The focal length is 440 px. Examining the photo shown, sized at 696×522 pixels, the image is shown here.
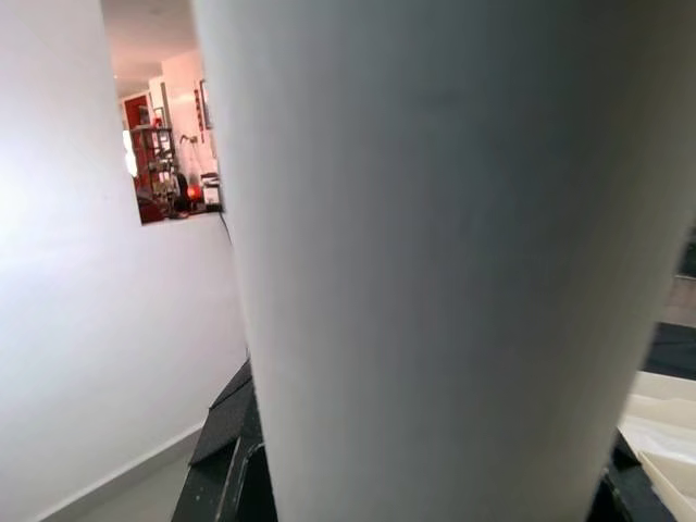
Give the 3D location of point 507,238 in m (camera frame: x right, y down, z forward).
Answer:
(0.017, -0.002, 0.045)

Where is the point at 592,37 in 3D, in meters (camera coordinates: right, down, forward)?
(0.022, -0.020, 0.039)

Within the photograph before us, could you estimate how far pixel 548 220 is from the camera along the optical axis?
1.75 inches

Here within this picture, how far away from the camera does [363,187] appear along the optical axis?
0.05m

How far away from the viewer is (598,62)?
40mm

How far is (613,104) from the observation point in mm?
41

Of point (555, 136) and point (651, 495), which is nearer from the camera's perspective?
point (555, 136)

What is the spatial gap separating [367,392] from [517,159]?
0.03 metres

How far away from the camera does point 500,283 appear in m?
0.05

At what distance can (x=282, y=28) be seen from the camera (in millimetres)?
45

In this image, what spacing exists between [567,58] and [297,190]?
0.03m

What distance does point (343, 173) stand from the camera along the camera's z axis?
46mm

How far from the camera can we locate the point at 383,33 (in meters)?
0.04

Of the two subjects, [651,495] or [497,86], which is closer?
[497,86]

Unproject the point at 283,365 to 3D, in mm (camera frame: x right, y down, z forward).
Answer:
(-8, 15, 58)

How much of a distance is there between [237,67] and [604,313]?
50mm

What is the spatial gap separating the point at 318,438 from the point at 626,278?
0.04m

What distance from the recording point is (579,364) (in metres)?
0.05
